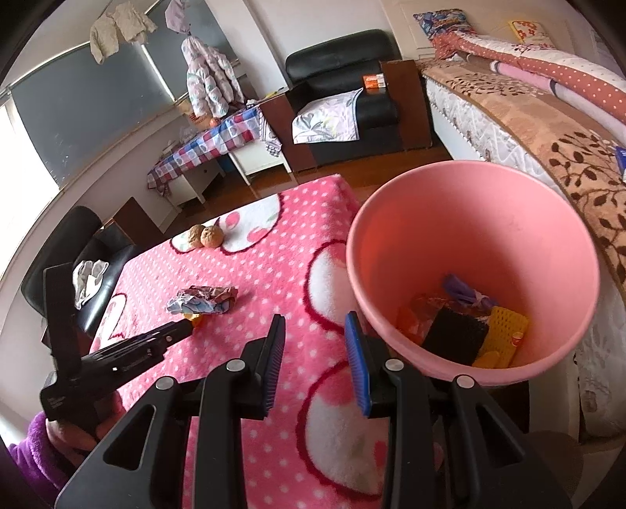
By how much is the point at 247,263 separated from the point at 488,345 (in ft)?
1.063

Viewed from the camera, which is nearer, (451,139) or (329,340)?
(329,340)

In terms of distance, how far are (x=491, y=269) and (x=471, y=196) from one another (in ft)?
0.376

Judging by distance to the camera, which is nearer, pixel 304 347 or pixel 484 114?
pixel 304 347

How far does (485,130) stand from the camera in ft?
1.569

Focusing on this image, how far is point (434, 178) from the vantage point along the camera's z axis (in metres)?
0.236

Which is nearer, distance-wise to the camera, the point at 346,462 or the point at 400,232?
the point at 346,462

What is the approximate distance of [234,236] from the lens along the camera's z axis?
345mm

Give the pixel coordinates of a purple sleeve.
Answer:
(35, 450)

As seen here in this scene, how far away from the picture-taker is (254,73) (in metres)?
1.555

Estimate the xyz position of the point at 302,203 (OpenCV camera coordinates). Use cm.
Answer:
(-1.7, -7.6, 32.6)

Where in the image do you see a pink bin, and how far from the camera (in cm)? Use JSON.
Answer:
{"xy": [391, 219], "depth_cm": 24.0}

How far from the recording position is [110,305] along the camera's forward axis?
15.85 inches

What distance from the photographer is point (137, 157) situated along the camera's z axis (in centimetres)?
162.0

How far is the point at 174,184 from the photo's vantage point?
1.863 metres

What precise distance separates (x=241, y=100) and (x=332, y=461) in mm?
2106

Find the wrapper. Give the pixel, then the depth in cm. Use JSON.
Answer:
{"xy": [204, 300], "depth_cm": 24.0}

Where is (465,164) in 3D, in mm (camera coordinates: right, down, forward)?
(168, -104, 216)

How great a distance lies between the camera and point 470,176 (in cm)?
22.1

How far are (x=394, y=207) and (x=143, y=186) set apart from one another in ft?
7.499
